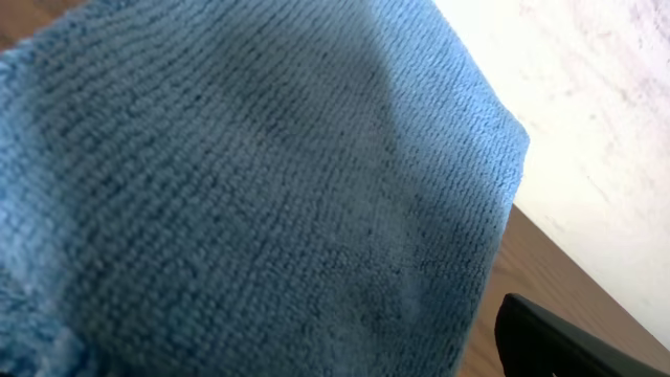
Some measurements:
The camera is 17.3 cm above the work surface.
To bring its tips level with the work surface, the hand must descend 8.9 cm.
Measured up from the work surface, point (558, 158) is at 4.8 cm.
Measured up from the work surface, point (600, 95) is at 9.9 cm.
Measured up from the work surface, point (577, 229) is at 1.8 cm.
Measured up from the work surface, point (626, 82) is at 11.5 cm.
